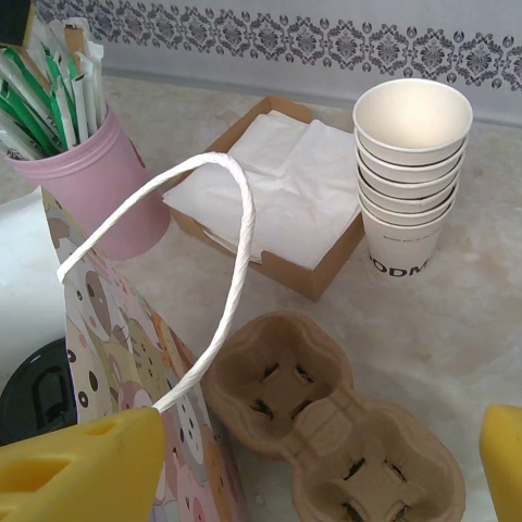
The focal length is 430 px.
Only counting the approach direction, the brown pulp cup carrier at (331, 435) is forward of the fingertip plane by sixteen centimetres.
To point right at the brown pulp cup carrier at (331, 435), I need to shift one centimetre right and seventeen centimetres down.
